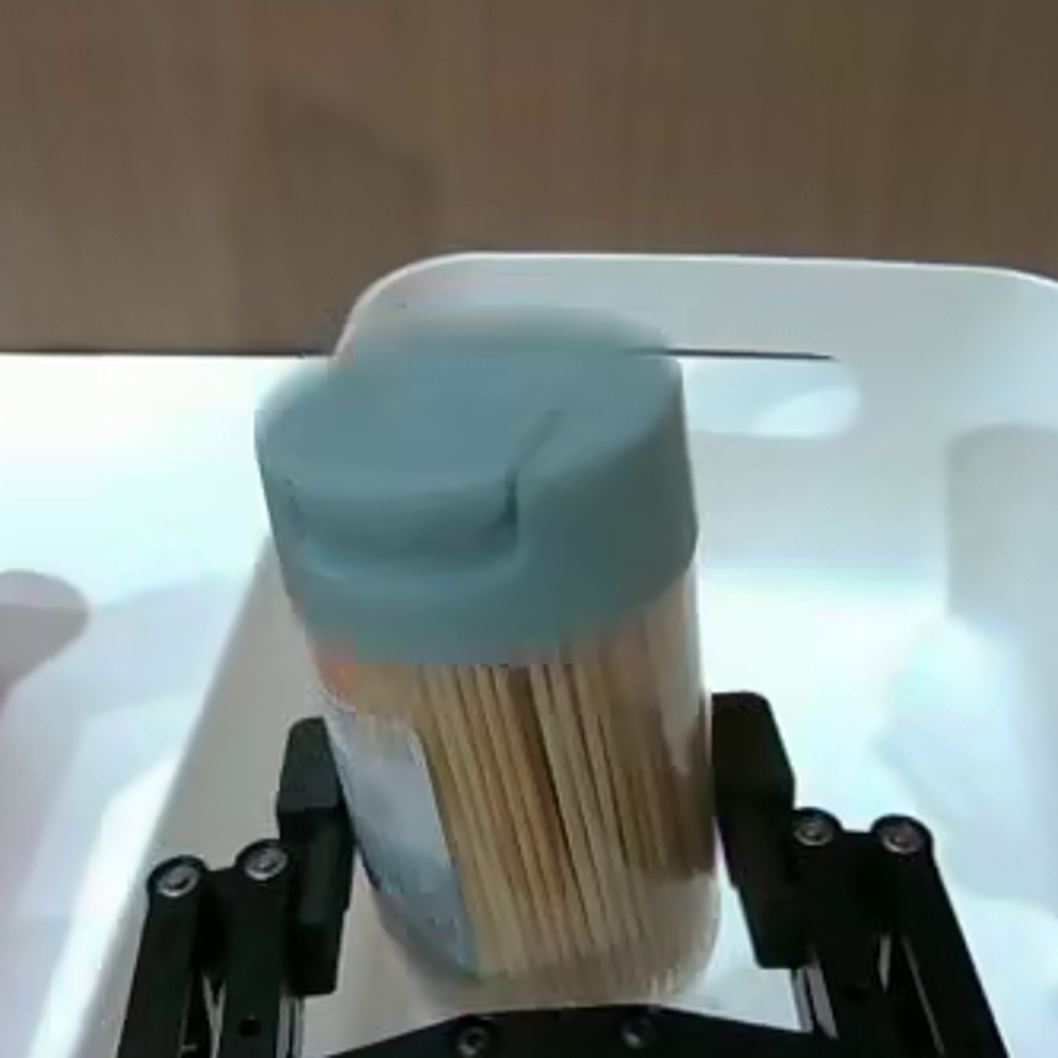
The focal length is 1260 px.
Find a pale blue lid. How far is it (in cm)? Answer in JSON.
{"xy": [478, 484], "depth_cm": 11.1}
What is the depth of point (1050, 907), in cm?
30.7
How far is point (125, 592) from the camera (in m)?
0.414
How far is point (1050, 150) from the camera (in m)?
0.443
